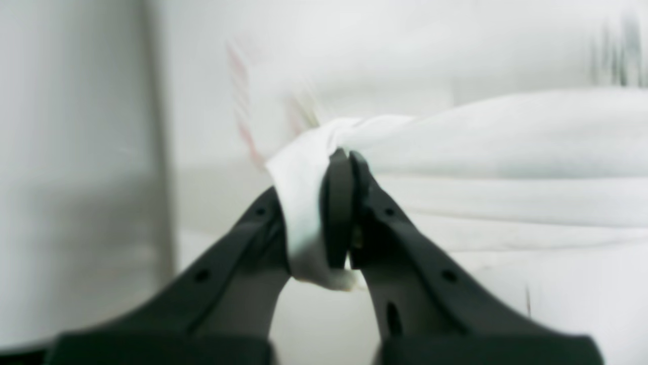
How far is the spot at column 226, row 174 from me, looking through this camera? 41.4 centimetres
How far is the spot at column 363, row 26 from me, looking through this camera? 34.5 centimetres
How far is the spot at column 19, row 115 from me, looking through this camera? 40.0 centimetres
